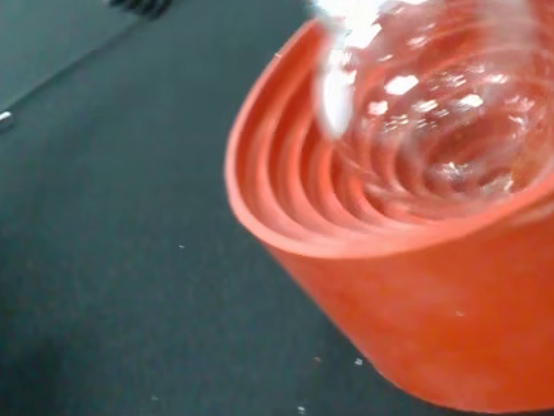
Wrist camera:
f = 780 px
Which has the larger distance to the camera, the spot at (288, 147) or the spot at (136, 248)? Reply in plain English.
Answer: As for the spot at (288, 147) and the spot at (136, 248), the farther away is the spot at (136, 248).
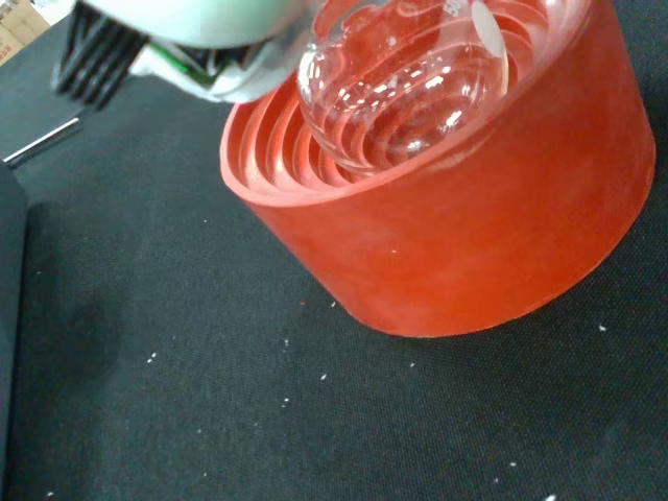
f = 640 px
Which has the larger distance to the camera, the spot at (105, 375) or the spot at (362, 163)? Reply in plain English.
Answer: As for the spot at (105, 375) and the spot at (362, 163), the farther away is the spot at (105, 375).
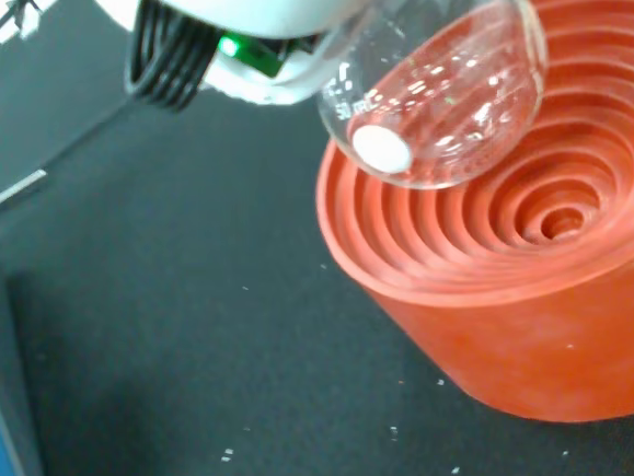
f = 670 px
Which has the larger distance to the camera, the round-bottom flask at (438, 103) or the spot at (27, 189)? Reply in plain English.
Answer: As for the round-bottom flask at (438, 103) and the spot at (27, 189), the farther away is the spot at (27, 189).
